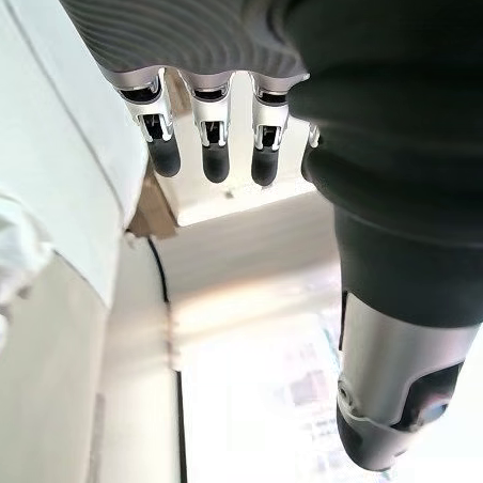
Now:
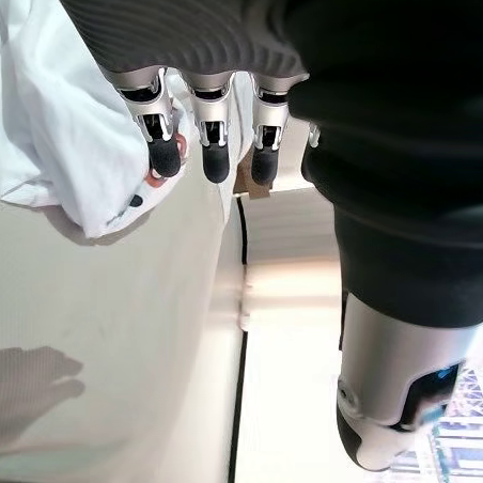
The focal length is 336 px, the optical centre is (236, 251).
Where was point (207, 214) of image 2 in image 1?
[82, 311]
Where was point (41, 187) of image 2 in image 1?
out of view
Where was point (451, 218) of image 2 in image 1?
on the gripper
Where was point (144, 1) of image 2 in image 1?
on the gripper
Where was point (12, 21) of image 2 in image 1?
out of view
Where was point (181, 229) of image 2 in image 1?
[46, 347]
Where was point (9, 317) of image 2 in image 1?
out of view
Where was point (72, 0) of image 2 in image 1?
on the gripper
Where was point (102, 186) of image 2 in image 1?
out of view
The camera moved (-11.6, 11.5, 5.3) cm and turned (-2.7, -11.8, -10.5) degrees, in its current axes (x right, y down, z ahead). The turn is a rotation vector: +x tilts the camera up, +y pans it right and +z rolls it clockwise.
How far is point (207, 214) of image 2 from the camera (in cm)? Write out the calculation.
In image 1: (82, 311)
Lens distortion: small
Corrected for the turn = (82, 311) rotated by (2.7, 11.8, 10.5) degrees = (154, 270)
Disparity in y = 270 - 214 = 56 px
Pixels from centre = 270 - 251 = 19 px
Depth = (focal length * move down - pixels from centre * move ahead) / disparity = (336 * 11.5 - 19 * 5.3) / 56 = (3864 - 100.7) / 56 = 3763.3 / 56 = 67.2 cm
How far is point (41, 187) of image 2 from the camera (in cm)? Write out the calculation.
In image 1: out of view, so can't triangulate
Estimated depth ≈ 27.8 cm
